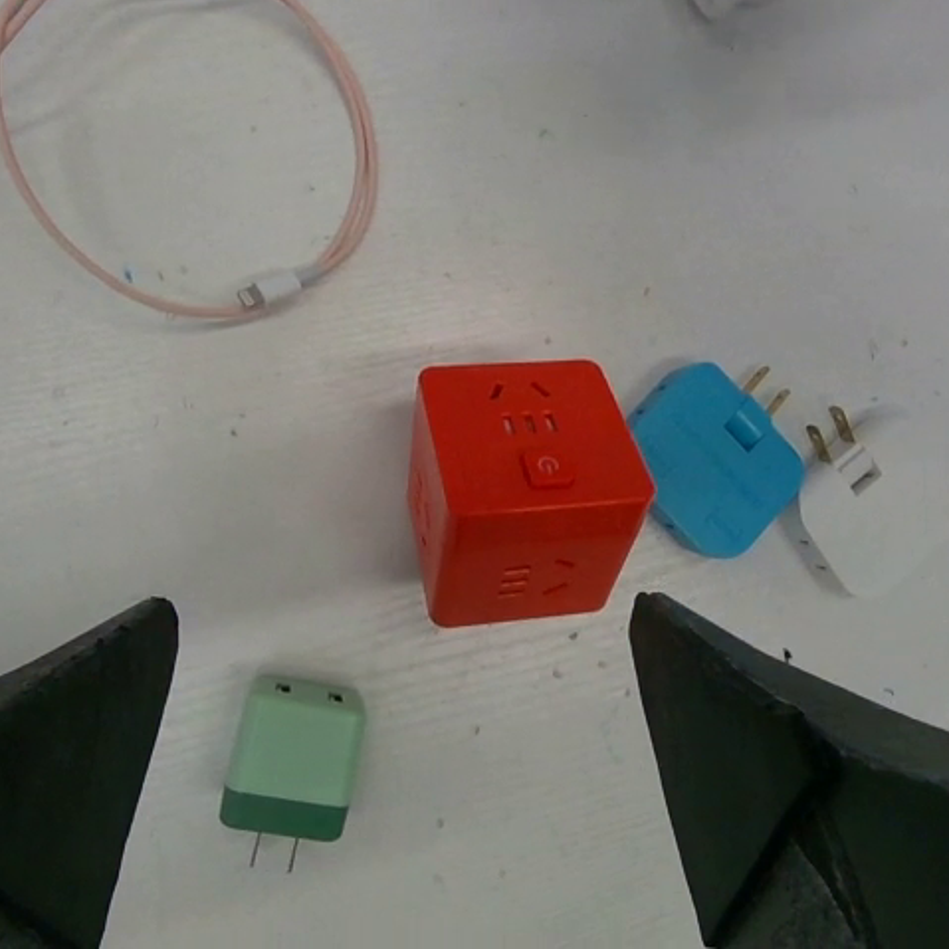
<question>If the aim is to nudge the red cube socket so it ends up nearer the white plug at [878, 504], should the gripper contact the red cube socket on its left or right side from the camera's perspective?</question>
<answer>Left.</answer>
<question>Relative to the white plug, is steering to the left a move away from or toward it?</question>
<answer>Away from.</answer>
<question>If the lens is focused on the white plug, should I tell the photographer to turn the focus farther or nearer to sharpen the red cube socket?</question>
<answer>Nearer.</answer>
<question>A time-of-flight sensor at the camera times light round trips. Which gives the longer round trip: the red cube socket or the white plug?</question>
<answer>The white plug.</answer>
